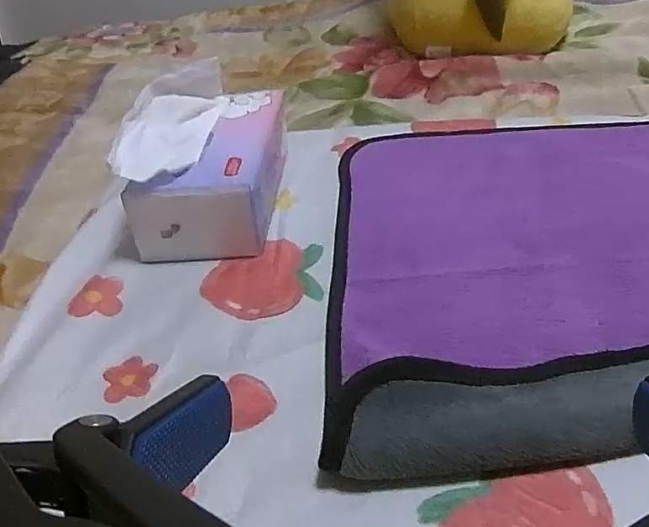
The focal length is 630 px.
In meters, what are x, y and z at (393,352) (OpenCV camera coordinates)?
(0.036, 0.048, 0.329)

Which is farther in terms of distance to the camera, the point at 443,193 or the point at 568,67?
the point at 568,67

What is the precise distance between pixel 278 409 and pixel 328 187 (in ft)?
0.707

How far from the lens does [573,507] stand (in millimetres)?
243

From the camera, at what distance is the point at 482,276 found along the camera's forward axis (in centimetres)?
36.8

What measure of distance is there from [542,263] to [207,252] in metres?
0.220

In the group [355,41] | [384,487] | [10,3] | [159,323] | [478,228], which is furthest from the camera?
[10,3]

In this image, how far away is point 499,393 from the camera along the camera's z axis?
0.921 ft

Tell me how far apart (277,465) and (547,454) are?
125 mm

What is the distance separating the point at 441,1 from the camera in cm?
67.7

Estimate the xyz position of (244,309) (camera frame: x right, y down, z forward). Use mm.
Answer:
(-49, 28, 378)

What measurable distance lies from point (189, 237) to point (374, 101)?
31.3cm

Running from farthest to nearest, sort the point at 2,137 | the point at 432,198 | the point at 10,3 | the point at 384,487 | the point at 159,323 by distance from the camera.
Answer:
1. the point at 10,3
2. the point at 2,137
3. the point at 432,198
4. the point at 159,323
5. the point at 384,487

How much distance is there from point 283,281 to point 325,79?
1.221 ft

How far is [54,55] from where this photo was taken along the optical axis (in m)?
0.851

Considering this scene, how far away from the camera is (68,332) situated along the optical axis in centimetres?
37.4

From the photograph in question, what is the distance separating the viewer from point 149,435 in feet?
0.365

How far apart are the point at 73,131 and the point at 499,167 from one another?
1.530 feet

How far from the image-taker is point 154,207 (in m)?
0.402

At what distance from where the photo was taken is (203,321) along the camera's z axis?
0.374 metres

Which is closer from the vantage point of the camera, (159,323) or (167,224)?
(159,323)

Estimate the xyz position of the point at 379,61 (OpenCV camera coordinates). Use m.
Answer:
(0.064, -0.252, 0.754)
